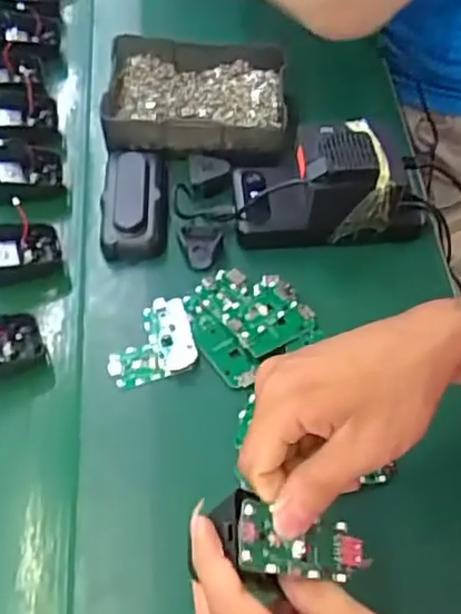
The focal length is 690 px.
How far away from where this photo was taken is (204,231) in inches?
22.71

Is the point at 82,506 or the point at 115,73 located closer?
the point at 82,506

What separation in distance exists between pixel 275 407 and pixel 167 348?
21.4 centimetres

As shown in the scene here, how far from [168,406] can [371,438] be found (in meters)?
0.213

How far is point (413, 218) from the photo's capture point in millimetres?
585

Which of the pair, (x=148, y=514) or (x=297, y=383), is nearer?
(x=297, y=383)

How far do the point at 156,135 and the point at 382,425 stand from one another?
0.379 metres

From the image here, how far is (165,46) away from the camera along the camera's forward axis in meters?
0.664

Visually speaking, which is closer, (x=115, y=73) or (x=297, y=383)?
(x=297, y=383)

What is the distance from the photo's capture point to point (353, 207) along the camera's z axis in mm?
544

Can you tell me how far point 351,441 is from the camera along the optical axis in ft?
1.027

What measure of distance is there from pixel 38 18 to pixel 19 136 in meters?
0.159

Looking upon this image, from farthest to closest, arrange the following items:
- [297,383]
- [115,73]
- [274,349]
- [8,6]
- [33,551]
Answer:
[8,6]
[115,73]
[274,349]
[33,551]
[297,383]

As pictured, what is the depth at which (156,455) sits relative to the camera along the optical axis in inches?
18.72

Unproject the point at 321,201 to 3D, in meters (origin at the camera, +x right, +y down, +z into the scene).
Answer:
(0.071, -0.081, 0.541)

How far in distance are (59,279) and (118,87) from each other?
20.6 cm

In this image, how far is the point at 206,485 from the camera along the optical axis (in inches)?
18.24

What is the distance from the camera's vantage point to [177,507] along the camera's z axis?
455mm

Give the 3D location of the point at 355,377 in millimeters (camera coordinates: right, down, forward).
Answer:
(58, 33, 316)

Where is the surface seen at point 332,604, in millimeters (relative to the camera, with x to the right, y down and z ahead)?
(47, 137, 312)

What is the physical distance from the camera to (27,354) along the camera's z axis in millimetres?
517

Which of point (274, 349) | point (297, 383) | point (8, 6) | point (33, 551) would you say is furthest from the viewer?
point (8, 6)

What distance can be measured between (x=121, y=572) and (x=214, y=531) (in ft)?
0.480
